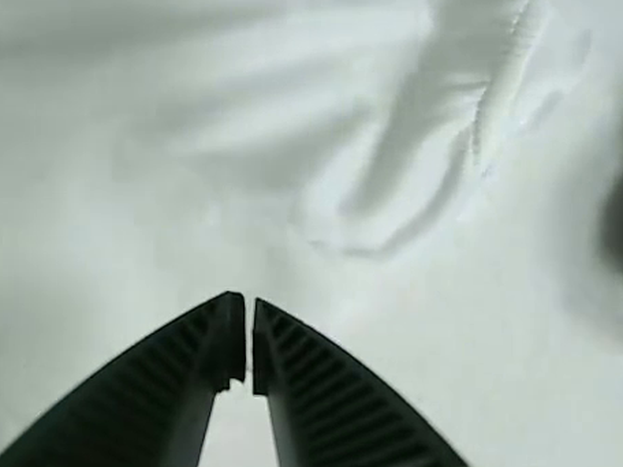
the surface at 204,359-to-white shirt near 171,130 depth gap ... 8.0 cm
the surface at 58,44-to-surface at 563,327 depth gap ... 3.6 cm
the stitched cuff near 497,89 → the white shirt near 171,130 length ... 10.7 cm
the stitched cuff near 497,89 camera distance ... 20.6 cm
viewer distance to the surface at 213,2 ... 18.9 cm
